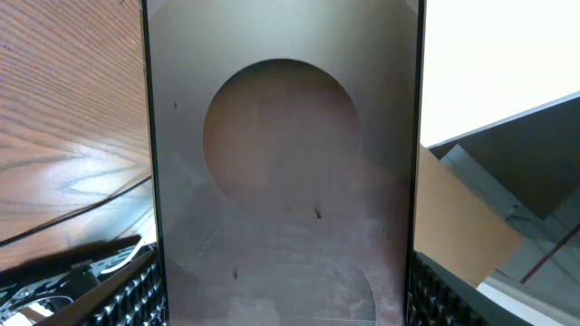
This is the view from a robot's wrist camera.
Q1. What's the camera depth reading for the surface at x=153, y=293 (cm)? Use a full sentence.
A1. From the lens, the surface at x=153, y=293 is about 9.1 cm away.

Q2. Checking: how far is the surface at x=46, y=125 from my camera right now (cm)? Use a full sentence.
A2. In this image, the depth of the surface at x=46, y=125 is roughly 24.1 cm.

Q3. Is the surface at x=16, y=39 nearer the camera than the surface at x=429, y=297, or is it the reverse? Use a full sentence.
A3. The nearer to the camera, of the surface at x=16, y=39 and the surface at x=429, y=297, is the surface at x=429, y=297.

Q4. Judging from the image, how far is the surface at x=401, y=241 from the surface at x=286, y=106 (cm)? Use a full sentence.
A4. Measured in 3D, the distance from the surface at x=401, y=241 to the surface at x=286, y=106 is 5.4 cm.

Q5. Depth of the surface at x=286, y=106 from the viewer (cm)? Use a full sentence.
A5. From the lens, the surface at x=286, y=106 is about 8.4 cm away.

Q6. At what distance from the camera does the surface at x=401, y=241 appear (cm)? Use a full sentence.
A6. Seen from the camera, the surface at x=401, y=241 lies at a depth of 9.0 cm.

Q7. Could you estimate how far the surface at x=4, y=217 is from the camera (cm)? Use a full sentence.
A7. From the lens, the surface at x=4, y=217 is about 29.0 cm away.

